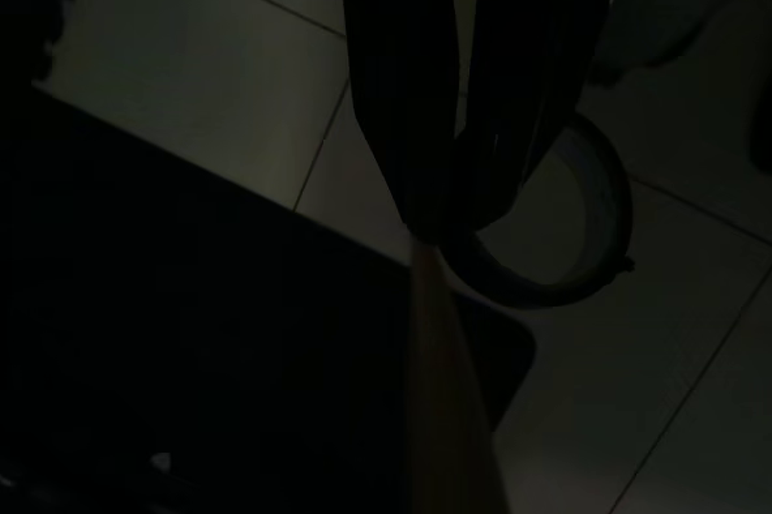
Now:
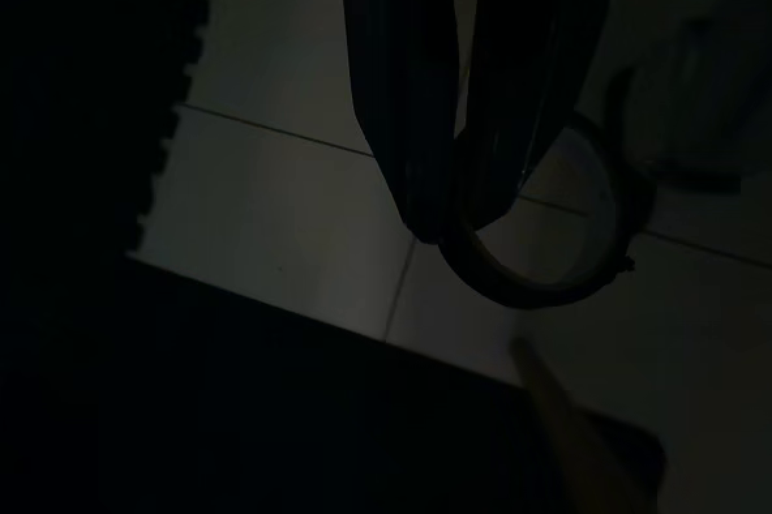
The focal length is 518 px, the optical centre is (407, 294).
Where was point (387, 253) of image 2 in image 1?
[309, 120]
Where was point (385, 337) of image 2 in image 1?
[296, 202]
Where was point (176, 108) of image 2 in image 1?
out of view
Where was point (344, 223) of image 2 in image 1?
[268, 82]
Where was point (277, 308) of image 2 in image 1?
[193, 163]
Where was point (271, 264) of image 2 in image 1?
[190, 115]
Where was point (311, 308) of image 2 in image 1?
[227, 167]
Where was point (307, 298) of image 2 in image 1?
[224, 156]
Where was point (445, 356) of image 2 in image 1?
[354, 230]
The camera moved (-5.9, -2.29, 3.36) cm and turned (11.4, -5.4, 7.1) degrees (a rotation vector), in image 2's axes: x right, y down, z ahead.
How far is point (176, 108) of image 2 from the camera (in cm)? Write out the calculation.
In image 1: out of view, so can't triangulate
Depth by eye: about 75.9 cm
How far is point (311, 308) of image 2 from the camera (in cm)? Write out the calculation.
In image 1: (227, 167)
Lens distortion: small
Corrected for the turn = (227, 167) rotated by (-11.4, 5.4, -7.1) degrees = (276, 293)
Shift in x = 276 - 311 = -35 px
Pixels from centre = 276 - 407 = -131 px
Depth = (focal length * move right - pixels from centre * move ahead) / shift = (518 * (-5.9) - (-131) * 3.36) / (-35) = (-3056.2 - (-440.16)) / (-35) = -2616.04 / (-35) = 74.7 cm
